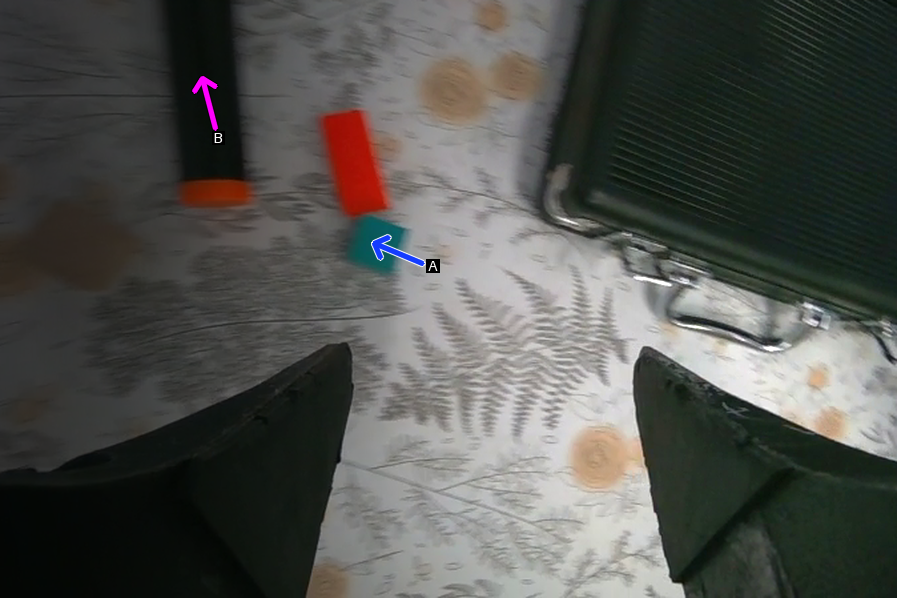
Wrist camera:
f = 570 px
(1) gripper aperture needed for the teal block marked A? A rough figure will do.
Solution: 1 in
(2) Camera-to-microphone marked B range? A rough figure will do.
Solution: 10 in
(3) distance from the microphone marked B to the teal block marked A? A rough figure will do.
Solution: 4 in
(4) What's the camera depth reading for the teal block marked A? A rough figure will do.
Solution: 12 in
